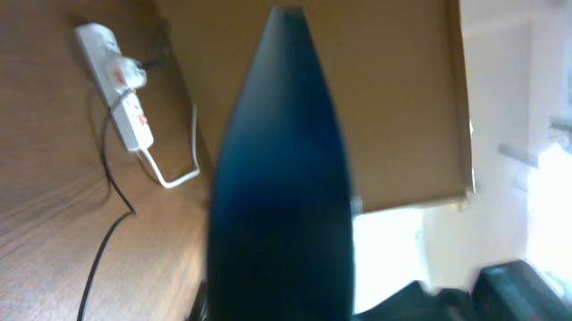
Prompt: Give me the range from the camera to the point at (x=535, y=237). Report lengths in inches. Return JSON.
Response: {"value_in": 109.2}

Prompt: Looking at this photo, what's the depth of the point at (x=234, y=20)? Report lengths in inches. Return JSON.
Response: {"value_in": 32.5}

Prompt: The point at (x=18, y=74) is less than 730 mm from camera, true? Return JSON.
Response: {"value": true}

